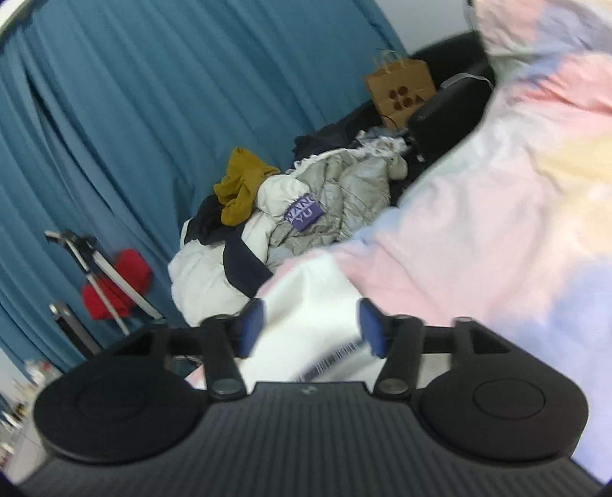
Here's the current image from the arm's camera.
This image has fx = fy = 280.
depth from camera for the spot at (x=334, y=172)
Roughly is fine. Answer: 939 mm.
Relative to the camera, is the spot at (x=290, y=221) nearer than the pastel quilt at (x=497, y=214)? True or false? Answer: False.
